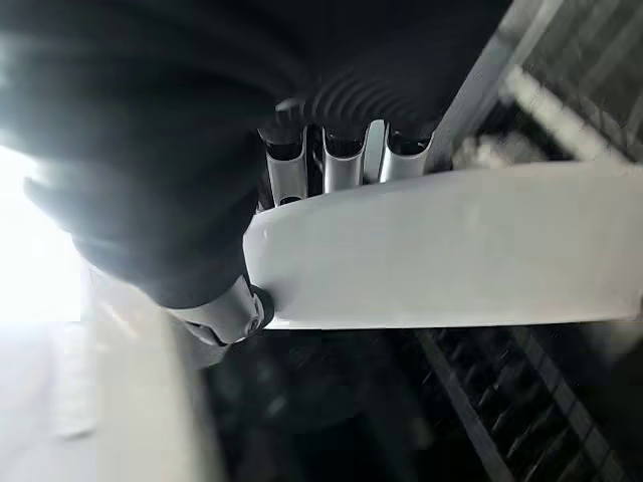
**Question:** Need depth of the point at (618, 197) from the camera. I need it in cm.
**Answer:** roughly 9.8 cm

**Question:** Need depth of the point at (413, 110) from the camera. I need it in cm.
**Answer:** roughly 8.4 cm

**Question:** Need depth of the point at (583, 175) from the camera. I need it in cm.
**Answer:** roughly 9.9 cm

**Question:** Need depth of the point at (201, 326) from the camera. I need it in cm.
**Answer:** roughly 9.2 cm

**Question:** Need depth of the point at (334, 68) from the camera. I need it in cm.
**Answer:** roughly 6.3 cm

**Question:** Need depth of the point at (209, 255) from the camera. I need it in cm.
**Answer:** roughly 6.7 cm

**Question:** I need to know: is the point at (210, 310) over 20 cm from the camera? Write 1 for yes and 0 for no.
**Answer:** 0

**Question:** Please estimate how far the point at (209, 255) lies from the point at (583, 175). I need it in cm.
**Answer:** roughly 11.5 cm

